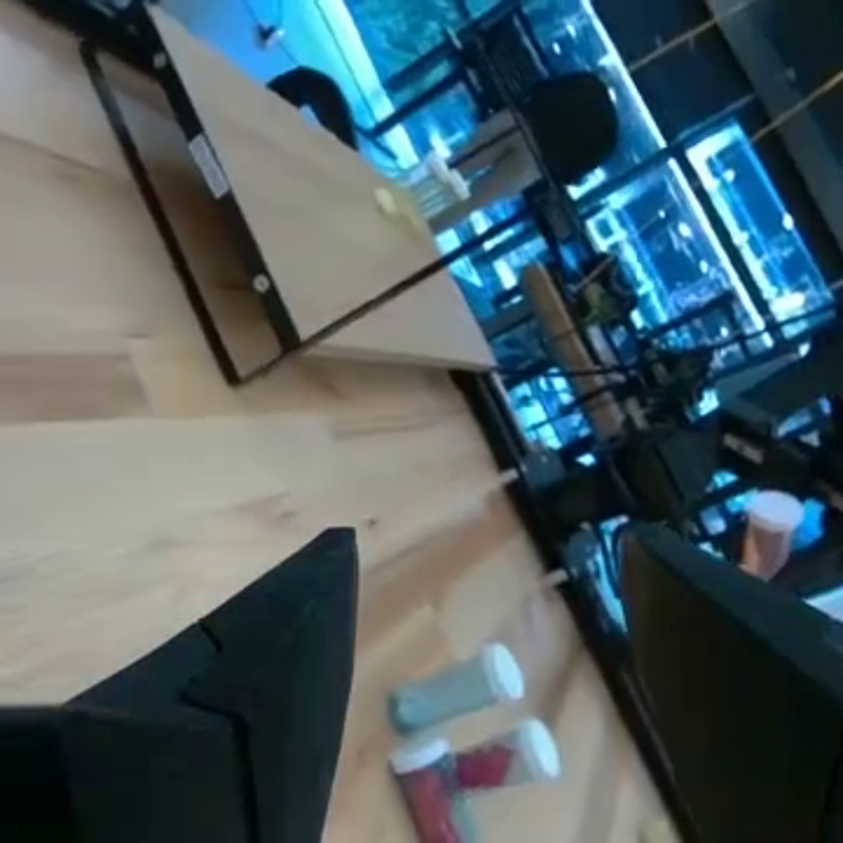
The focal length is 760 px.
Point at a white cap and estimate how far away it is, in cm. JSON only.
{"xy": [502, 670], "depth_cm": 35.1}
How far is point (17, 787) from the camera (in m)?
0.036
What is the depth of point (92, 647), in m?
0.235
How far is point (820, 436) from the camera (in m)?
0.467
